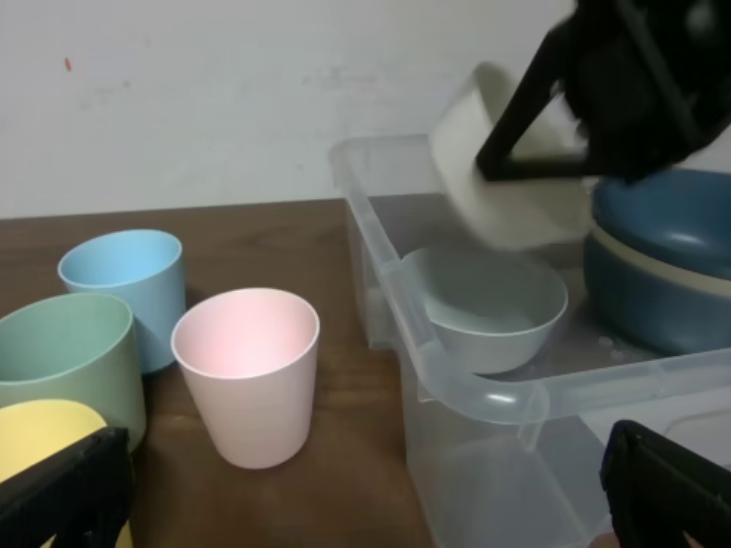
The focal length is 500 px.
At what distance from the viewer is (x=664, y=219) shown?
40.2cm

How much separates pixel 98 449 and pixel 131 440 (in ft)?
0.741

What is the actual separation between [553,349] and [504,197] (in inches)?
6.61

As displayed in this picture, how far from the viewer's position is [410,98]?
1.791ft

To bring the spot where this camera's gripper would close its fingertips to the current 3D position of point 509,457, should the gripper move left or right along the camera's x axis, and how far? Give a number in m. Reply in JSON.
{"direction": "right", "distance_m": 0.054}

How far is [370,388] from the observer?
1.099 ft

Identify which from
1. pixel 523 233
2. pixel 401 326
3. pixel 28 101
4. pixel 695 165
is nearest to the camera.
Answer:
pixel 401 326

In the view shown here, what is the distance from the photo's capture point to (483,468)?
180 mm

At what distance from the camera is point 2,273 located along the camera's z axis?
460mm

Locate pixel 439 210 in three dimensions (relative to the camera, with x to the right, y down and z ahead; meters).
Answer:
(0.058, -0.050, 0.391)

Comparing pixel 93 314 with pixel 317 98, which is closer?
pixel 93 314

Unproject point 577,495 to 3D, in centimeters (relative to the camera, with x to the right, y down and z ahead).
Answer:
(8.6, 8.9, 19.9)

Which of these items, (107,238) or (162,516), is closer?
(162,516)

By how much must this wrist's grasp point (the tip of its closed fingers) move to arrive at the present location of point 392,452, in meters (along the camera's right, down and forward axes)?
(0.018, 0.071, 0.196)

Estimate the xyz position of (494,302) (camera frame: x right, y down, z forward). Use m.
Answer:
(0.098, 0.022, 0.380)

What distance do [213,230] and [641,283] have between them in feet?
1.339

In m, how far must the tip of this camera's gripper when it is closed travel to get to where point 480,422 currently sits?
0.077

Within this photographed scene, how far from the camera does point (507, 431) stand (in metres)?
0.166

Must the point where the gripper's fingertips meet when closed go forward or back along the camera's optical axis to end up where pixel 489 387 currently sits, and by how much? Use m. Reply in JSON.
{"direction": "forward", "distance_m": 0.055}

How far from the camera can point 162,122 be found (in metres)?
0.528

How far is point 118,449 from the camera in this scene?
8.9 cm

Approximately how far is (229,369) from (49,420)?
0.321 ft

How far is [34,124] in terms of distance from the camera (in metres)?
0.512

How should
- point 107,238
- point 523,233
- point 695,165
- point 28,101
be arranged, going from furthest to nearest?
point 695,165 → point 28,101 → point 107,238 → point 523,233

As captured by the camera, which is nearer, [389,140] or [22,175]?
[389,140]

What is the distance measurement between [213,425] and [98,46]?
42.2 cm

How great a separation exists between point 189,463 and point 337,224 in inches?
12.52
